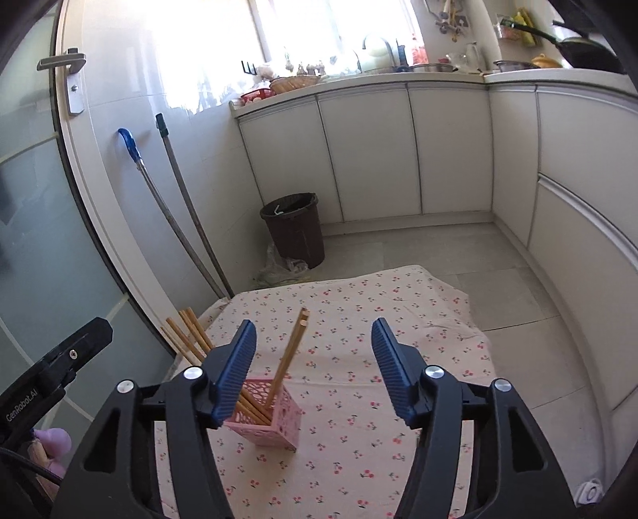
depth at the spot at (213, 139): 85.7 centimeters
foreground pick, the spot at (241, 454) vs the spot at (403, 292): the spot at (241, 454)
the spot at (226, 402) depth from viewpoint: 7.1 centimeters
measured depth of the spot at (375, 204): 115.1 centimeters
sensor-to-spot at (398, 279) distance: 52.1 centimeters
